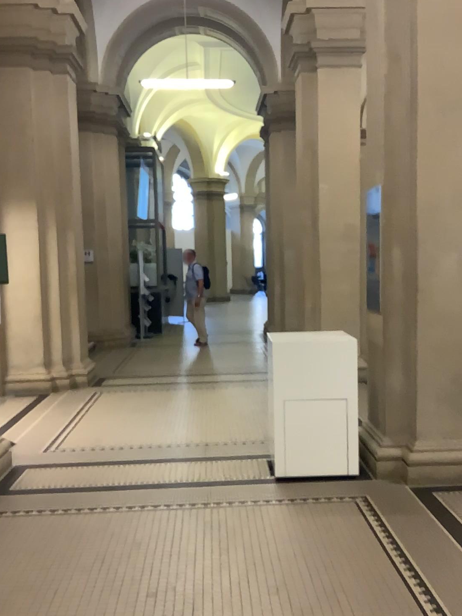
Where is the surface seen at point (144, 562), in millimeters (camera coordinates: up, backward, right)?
(-1314, -3520, -446)

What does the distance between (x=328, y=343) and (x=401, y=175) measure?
1.28 metres

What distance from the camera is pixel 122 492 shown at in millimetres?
4566

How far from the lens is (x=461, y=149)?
456 cm

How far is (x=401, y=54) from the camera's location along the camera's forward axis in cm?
470

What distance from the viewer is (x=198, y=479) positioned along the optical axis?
15.7ft

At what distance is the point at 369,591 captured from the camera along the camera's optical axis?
3154mm

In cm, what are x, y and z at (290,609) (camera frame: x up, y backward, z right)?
(-134, -300, 26)

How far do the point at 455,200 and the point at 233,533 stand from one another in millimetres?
2617

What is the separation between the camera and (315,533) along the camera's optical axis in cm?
383

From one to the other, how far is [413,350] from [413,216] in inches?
36.5

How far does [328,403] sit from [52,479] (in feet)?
6.58

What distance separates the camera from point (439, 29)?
15.0 feet

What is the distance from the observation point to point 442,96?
4539 mm

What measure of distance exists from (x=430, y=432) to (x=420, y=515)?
0.82m

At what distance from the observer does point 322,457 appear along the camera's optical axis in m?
4.74

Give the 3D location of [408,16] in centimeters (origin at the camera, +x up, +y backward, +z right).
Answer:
(198, -460, 120)

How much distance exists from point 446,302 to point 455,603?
85.4 inches
